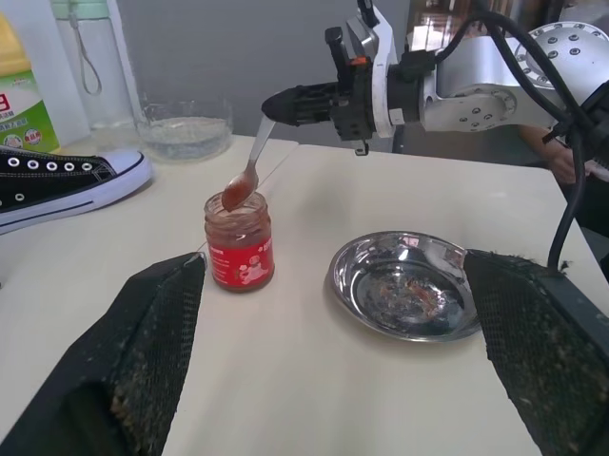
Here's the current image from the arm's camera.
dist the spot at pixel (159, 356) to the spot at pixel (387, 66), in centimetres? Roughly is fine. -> About 27 cm
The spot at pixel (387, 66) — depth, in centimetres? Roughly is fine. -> About 28 cm
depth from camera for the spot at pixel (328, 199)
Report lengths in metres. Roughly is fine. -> About 0.48 m
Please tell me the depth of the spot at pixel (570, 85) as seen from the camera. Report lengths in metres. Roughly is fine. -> About 0.23 m
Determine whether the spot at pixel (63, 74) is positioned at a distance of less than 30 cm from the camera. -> No
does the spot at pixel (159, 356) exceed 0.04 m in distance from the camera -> Yes
